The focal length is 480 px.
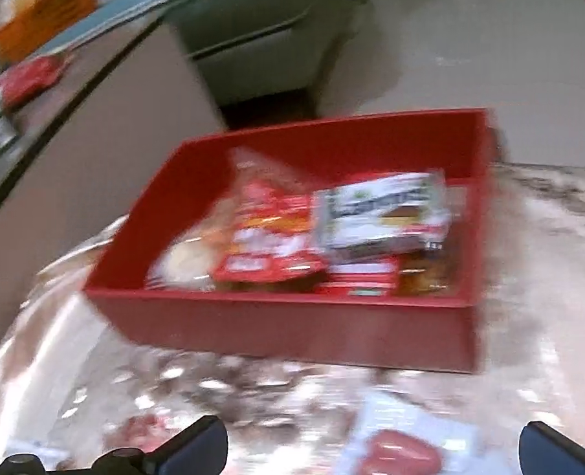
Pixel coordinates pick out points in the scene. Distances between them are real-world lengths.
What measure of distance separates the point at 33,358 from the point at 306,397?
29.6 centimetres

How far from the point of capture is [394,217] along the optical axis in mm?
291

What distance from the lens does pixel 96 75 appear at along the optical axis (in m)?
0.59

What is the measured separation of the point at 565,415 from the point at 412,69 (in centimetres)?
103.0

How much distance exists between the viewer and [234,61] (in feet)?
2.92

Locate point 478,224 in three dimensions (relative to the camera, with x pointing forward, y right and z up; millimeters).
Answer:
(247, 99, 9)

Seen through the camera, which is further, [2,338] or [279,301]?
[2,338]

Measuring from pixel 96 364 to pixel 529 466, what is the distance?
0.36 metres

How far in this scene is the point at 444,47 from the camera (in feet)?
3.77

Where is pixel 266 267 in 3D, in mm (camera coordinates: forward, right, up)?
(309, -17, -19)

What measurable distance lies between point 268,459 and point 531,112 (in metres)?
0.84

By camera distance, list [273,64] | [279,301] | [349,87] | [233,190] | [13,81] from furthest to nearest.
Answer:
[349,87]
[273,64]
[13,81]
[233,190]
[279,301]

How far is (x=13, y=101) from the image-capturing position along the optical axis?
64.0 centimetres

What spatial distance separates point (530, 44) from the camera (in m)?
1.04

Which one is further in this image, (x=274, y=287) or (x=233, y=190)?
(x=233, y=190)

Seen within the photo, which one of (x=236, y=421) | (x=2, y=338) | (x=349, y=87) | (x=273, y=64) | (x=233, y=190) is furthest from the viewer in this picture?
(x=349, y=87)

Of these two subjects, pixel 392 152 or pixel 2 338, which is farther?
pixel 2 338

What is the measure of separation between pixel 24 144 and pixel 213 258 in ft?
1.14

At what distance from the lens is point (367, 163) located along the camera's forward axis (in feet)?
1.30

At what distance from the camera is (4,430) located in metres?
0.37

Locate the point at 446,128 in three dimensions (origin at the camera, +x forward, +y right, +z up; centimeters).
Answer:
(34.7, 11.3, 8.5)

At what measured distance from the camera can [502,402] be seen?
23.8 cm

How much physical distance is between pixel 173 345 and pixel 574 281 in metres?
0.29
